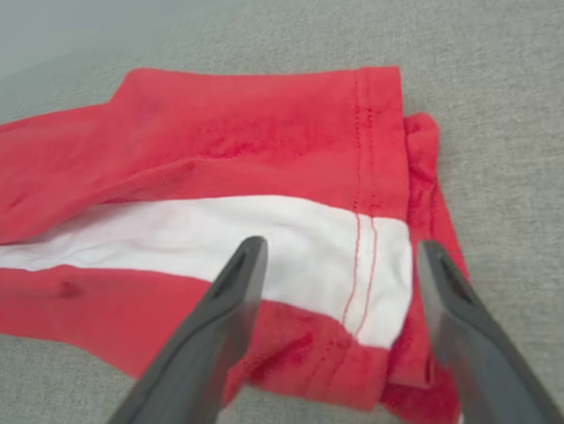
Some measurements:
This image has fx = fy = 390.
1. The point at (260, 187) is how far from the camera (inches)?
6.1 in
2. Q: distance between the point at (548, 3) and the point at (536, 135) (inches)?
3.2 in
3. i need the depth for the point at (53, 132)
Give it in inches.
9.0 in
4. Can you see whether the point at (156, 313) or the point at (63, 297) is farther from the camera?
The point at (63, 297)
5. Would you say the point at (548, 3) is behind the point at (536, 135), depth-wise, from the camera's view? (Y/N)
Y
